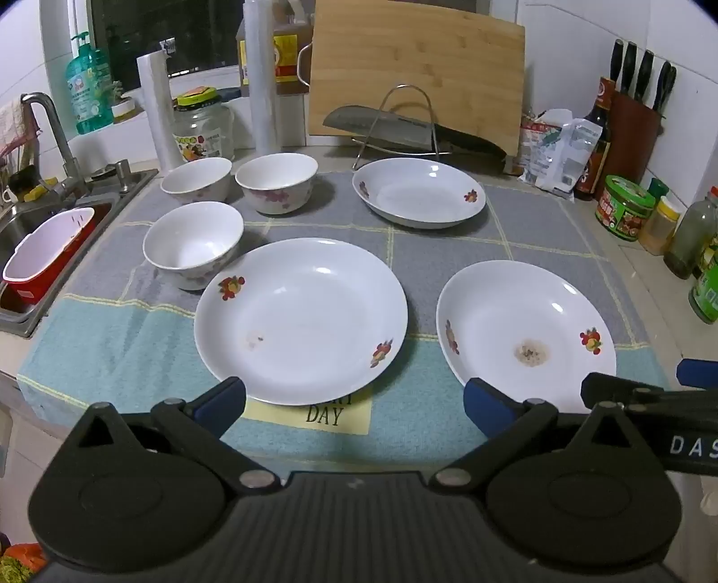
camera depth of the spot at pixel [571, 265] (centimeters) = 37
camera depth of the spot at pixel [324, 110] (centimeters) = 48
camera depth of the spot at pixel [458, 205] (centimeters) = 44
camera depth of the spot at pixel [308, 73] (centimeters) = 47
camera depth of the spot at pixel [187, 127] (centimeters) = 47
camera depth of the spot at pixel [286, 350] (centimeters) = 28
